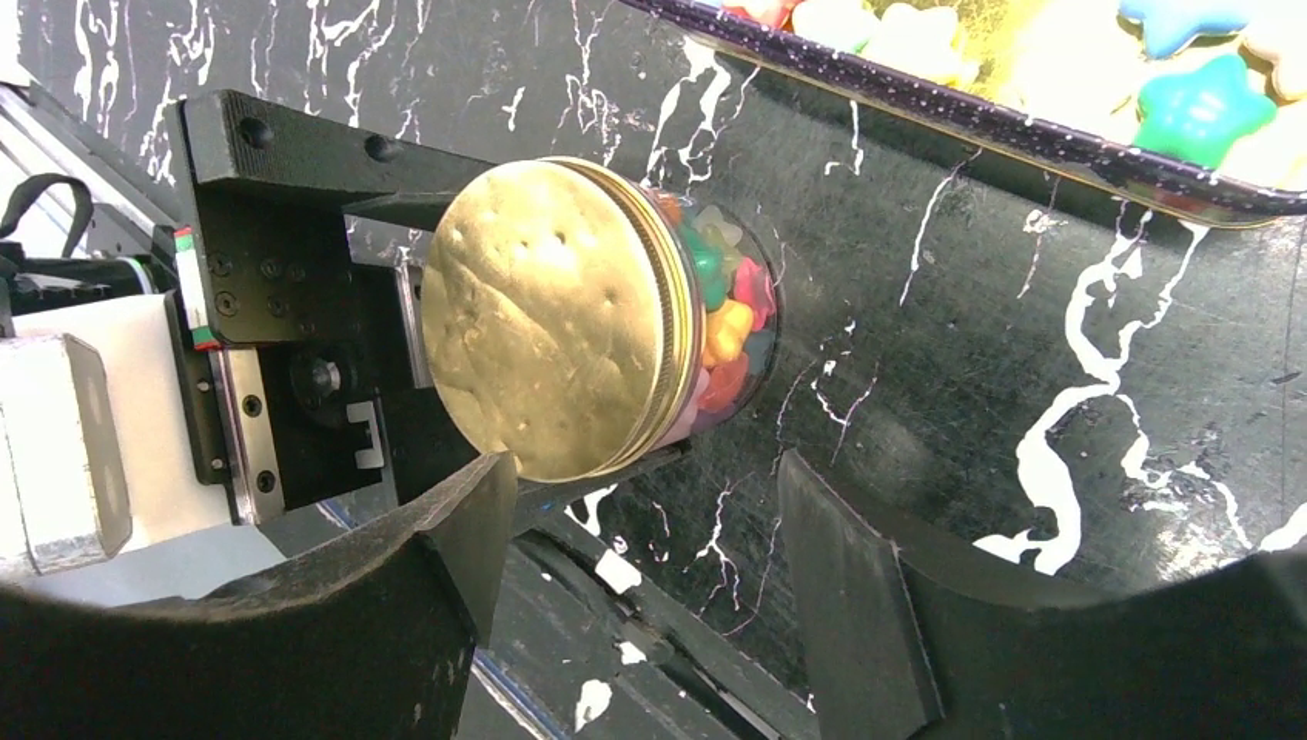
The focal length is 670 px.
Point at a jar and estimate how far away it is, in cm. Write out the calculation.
Location: (601, 319)
Edge pixels: (580, 160), (619, 467)
Size in pixels = √((619 − 580)² + (467 − 160)²) = 309 px
Actual size ≈ 7.2 cm
Distance = focal length × actual size / size in pixels = 670 × 7.2 / 309 = 15.6 cm
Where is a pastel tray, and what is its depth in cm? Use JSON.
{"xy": [1190, 191], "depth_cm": 11.5}
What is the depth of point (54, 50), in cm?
46.6
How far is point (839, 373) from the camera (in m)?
0.199
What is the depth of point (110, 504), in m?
0.134
